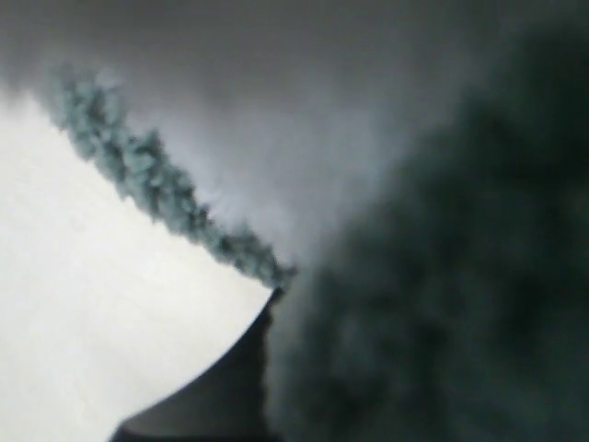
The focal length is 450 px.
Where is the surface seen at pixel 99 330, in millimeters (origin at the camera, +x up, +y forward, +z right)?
(-55, 198, -84)

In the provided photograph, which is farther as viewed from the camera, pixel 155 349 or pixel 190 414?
pixel 155 349

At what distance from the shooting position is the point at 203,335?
0.169 meters

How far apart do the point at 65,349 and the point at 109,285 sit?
37 mm

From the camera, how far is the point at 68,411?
0.196 meters

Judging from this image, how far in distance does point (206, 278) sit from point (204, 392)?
112 millimetres

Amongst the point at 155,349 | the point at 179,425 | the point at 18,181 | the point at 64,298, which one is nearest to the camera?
the point at 179,425

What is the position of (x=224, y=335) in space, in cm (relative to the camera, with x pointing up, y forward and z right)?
(-4.8, 16.5, -2.5)

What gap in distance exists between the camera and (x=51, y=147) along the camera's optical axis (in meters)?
0.248

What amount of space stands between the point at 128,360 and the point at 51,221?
0.092m

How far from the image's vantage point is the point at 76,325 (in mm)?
205

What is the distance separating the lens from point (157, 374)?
0.176 metres

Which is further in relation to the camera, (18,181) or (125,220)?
(18,181)

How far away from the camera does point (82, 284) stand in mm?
209

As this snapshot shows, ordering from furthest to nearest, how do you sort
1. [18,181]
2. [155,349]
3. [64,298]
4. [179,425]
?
[18,181] > [64,298] > [155,349] > [179,425]

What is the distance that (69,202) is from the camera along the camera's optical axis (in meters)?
0.228

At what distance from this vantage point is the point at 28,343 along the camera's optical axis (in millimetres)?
220

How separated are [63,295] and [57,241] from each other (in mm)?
28

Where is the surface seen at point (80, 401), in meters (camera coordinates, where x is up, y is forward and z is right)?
(-0.084, 0.194, -0.090)

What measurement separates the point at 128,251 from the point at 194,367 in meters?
0.061

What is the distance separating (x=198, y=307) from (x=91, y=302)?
0.062 metres

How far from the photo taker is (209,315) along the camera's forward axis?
170 millimetres
